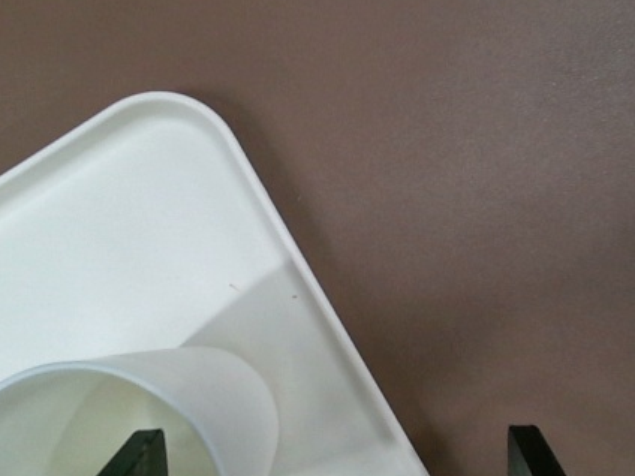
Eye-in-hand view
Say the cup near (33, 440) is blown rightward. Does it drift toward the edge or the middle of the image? The middle
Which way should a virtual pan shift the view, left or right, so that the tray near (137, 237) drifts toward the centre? Left
